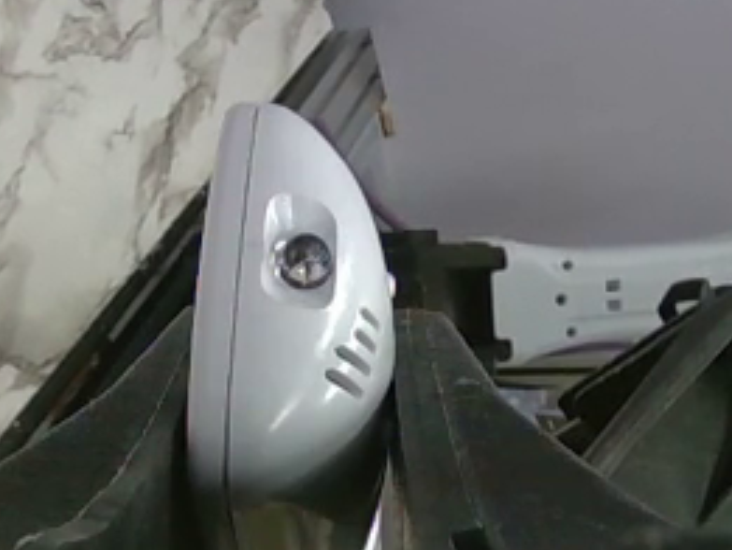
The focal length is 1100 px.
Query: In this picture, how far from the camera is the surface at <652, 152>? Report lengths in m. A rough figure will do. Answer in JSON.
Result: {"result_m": 0.82}
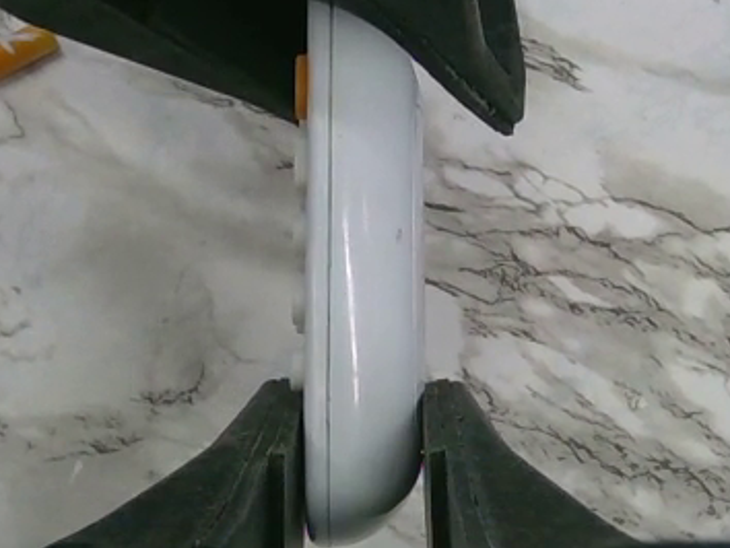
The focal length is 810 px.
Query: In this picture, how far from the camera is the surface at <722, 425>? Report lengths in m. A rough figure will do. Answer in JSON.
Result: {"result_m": 0.25}
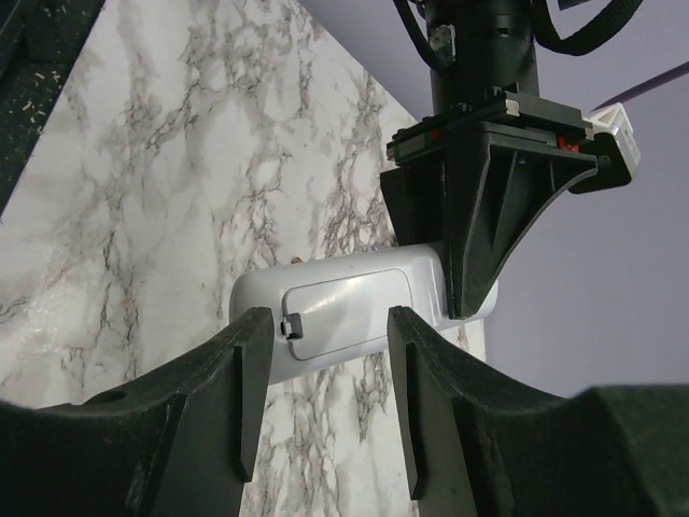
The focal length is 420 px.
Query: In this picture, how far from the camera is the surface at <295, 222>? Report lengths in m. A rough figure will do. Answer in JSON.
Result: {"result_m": 0.48}
